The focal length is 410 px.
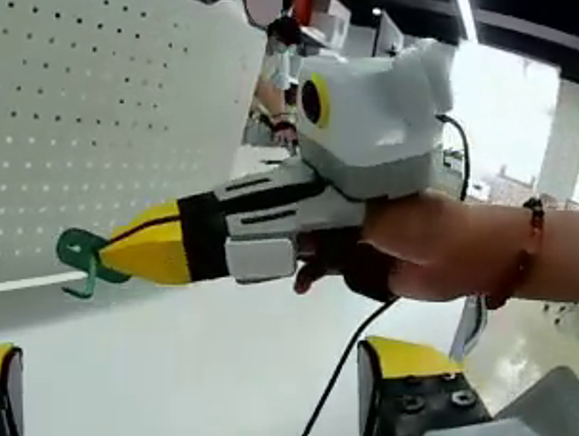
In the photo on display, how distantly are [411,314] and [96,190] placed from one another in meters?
0.550

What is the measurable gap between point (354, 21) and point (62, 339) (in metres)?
5.786

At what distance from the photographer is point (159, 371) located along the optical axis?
368 mm

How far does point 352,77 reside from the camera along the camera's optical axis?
0.184m

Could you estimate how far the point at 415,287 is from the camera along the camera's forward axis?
22.9 centimetres

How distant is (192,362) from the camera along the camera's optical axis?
400mm

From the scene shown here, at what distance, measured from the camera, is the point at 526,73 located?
484.0 centimetres

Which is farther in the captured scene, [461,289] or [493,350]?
[493,350]

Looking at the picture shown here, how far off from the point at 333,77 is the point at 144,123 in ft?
1.096

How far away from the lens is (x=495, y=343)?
262.8 cm

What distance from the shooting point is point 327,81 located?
0.187 meters

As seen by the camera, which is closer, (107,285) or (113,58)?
(113,58)

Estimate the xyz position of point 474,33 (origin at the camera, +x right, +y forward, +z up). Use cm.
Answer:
(264.6, 464.0, 227.3)

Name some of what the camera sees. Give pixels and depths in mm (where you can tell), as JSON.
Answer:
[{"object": "white table", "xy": [155, 398], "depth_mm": 331}, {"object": "green hook", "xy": [79, 257], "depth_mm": 190}, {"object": "black cable", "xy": [321, 404]}]

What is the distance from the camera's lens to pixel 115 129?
0.419 m

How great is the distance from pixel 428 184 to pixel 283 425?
0.269 meters

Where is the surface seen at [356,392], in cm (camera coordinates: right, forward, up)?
(8.6, 43.5, -20.1)

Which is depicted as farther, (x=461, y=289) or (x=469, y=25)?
(x=469, y=25)
